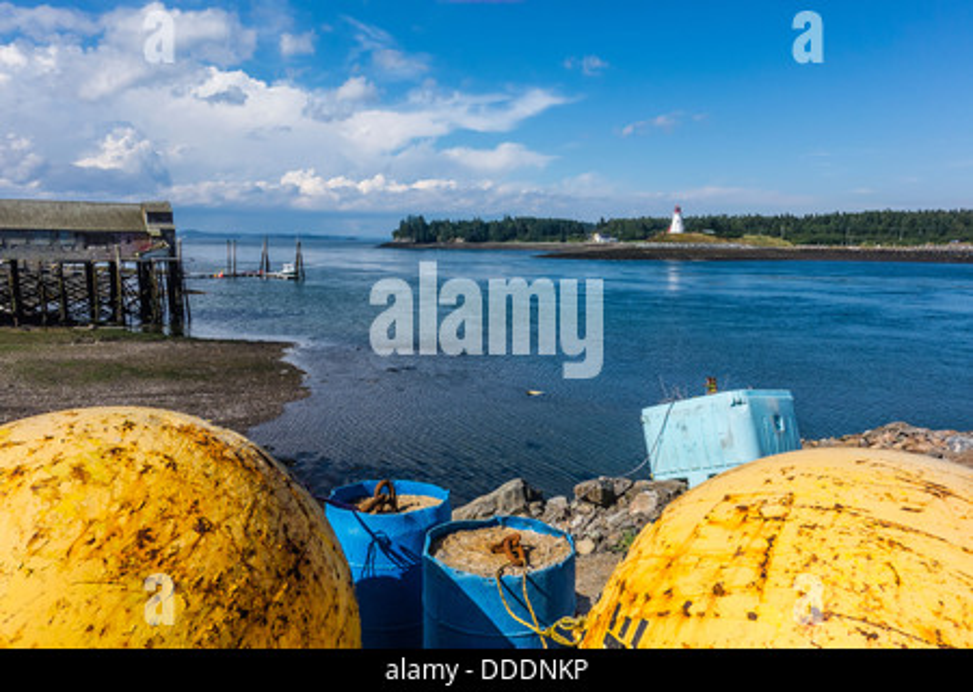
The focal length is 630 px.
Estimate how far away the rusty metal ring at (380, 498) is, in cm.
486.7
